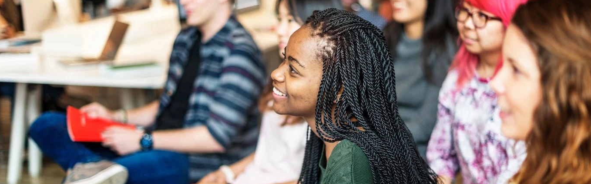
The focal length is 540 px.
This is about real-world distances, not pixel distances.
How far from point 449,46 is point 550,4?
114cm

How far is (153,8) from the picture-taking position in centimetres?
404

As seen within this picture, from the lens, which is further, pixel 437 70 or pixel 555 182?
pixel 437 70

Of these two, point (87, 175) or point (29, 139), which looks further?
point (29, 139)

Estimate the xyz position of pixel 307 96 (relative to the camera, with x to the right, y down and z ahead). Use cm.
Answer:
(2, 1, 105)

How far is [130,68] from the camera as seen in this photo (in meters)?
2.44

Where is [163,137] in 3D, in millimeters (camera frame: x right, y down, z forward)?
(-478, 165, 1946)

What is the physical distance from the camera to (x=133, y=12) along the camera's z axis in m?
3.91

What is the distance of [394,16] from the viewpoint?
78.5 inches

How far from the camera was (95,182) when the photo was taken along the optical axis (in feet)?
5.25

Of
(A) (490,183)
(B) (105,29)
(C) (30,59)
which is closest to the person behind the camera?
(A) (490,183)

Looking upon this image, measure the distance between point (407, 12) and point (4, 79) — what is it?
1.76 meters

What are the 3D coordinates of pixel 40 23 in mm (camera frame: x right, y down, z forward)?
(-1488, -403, 3143)

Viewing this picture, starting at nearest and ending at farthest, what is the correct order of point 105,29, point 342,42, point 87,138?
1. point 342,42
2. point 87,138
3. point 105,29

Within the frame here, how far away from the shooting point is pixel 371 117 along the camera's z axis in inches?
39.7

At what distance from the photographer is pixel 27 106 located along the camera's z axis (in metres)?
2.90

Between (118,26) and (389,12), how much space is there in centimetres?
163

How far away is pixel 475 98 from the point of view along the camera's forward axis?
1503 millimetres

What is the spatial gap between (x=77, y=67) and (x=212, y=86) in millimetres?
981

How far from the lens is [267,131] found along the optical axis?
1745mm

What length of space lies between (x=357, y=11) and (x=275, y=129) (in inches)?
44.4

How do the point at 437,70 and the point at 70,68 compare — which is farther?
the point at 70,68

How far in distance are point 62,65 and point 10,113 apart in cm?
162
